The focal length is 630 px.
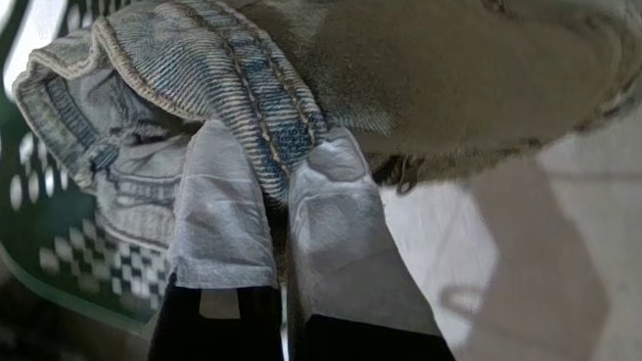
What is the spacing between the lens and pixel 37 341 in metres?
0.64

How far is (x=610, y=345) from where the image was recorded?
2.740ft

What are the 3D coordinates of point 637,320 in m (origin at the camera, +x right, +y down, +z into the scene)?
(0.370, 0.164, 0.830)

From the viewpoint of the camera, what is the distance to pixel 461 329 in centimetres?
83.2

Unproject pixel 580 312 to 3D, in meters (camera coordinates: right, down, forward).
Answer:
(0.306, 0.157, 0.828)

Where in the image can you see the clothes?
[419, 46]

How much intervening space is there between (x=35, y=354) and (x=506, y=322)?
55.5 cm

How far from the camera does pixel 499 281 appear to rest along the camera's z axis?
82.3 centimetres

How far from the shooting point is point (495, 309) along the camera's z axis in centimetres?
82.8

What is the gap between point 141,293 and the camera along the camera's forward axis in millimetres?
543

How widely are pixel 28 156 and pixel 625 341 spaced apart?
0.72 metres

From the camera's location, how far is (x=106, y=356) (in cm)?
83.3

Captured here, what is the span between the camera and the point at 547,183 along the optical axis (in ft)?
2.63
